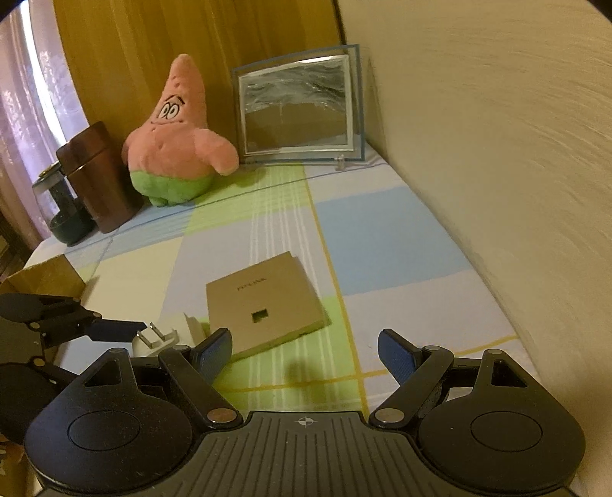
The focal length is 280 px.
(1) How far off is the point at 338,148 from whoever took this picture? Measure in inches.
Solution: I'd say 14.9 in.
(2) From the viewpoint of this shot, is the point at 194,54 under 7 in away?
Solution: No.
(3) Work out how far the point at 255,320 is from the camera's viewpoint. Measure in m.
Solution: Maybe 0.216 m.
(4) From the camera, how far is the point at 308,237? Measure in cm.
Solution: I'd say 28.7 cm.
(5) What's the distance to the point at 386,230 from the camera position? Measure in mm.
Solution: It's 270 mm away.
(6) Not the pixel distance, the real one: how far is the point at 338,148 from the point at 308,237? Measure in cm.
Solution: Around 17.0 cm.
